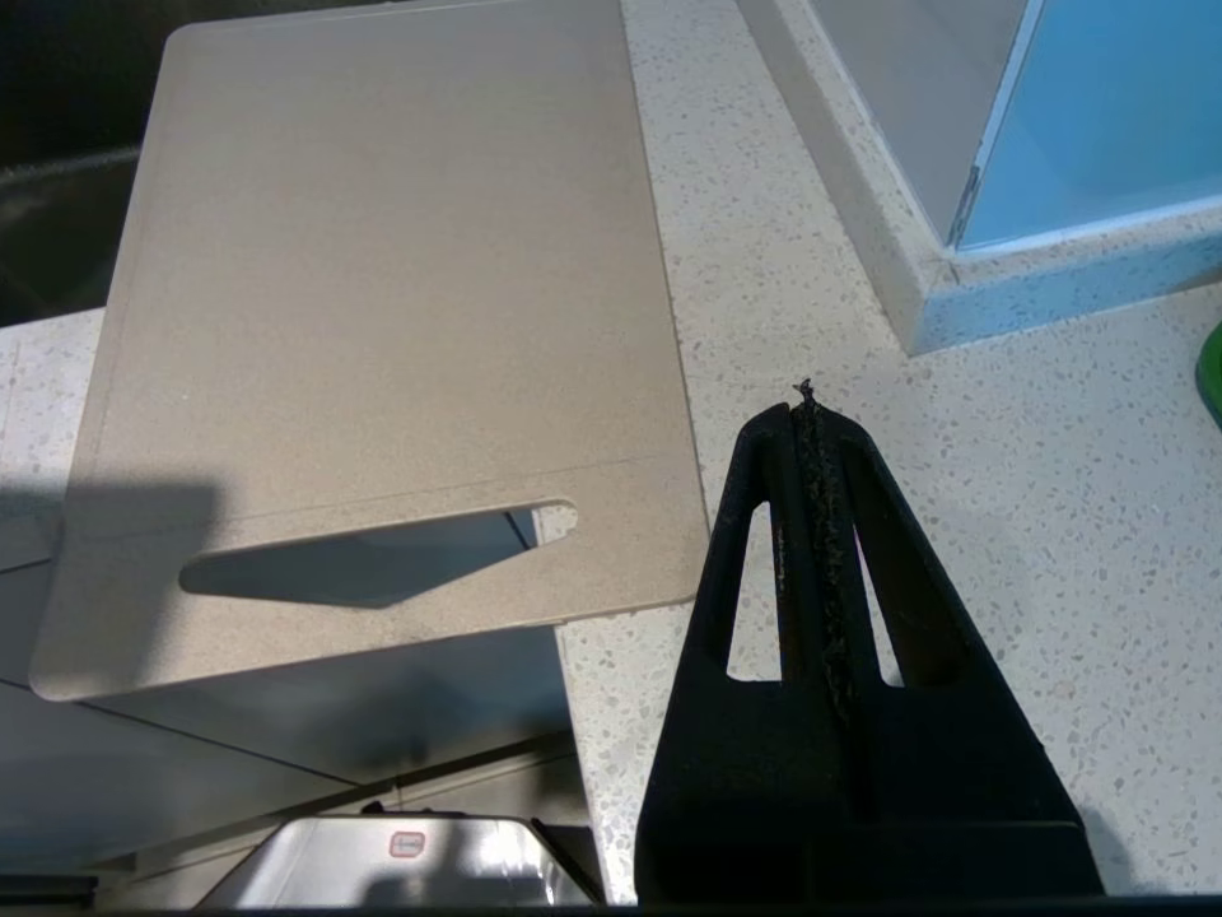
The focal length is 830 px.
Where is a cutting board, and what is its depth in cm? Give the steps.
Pixel: (390, 358)
Edges: (93, 369), (663, 278)
Apparent size = sqrt((663 - 93)^2 + (369 - 278)^2) = 577 px
Physical size: about 24.5 cm
Distance = focal length * physical size / apparent size = 830 * 24.5 / 577 = 35.2 cm
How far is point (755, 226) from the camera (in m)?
0.387
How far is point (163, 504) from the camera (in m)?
0.316
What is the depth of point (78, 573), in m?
0.301
